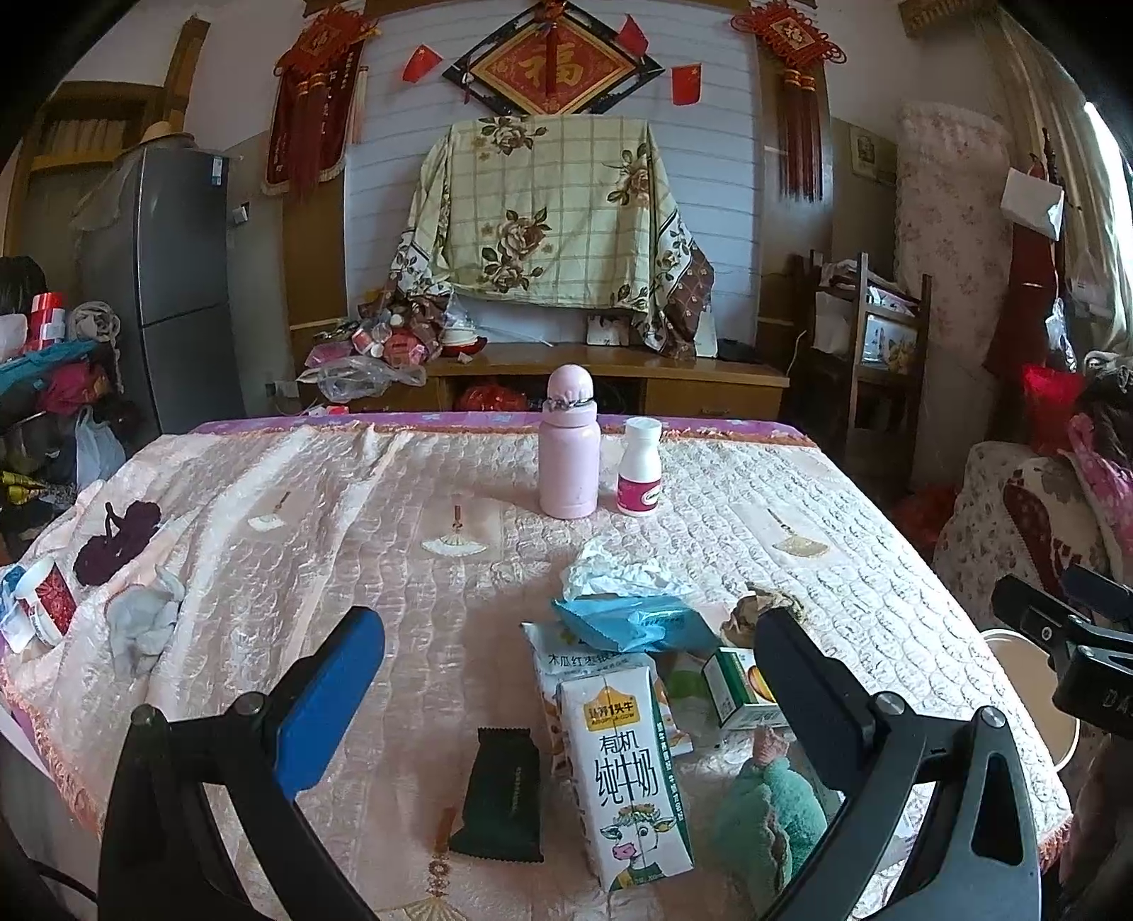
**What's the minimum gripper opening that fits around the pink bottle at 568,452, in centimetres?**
6.8 cm, roughly.

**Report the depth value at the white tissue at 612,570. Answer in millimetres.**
It's roughly 360 mm from the lens.

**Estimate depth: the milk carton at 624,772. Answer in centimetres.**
Looks like 17.5 cm.

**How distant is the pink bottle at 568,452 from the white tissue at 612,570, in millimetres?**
Somewhere around 148 mm.

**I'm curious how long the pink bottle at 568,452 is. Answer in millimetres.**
Around 172 mm long.

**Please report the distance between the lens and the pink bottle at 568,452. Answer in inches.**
Depth: 17.9 in.

